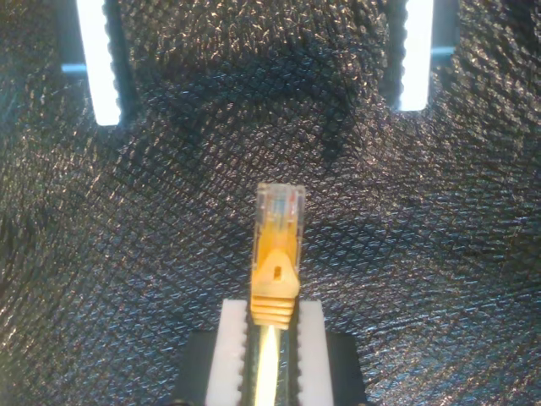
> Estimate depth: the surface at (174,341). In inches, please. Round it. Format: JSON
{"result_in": 15}
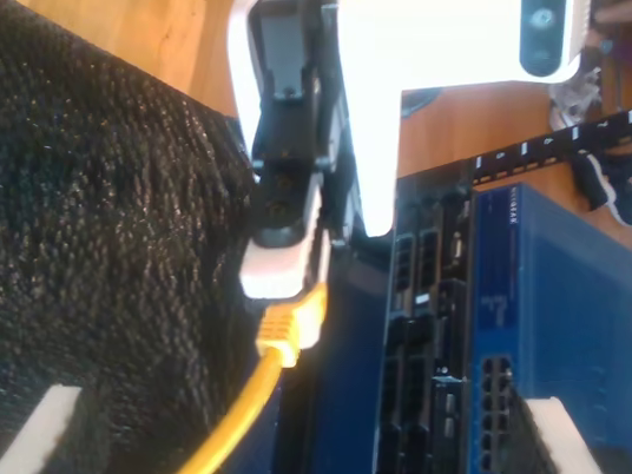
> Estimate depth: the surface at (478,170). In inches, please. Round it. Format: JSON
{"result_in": 25}
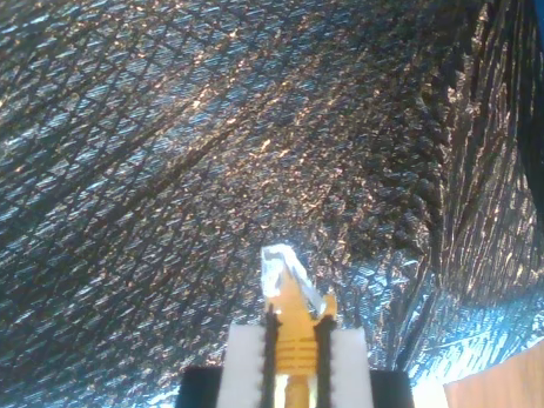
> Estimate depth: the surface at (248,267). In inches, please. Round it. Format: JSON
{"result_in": 13}
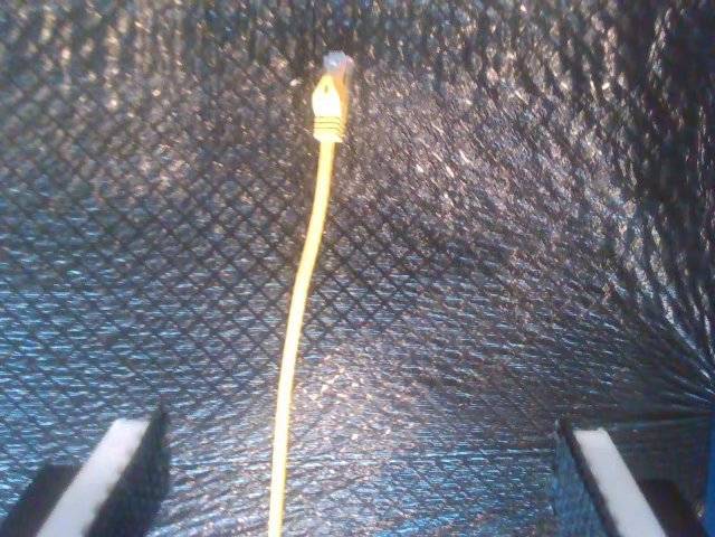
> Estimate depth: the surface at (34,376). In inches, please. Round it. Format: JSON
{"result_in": 12}
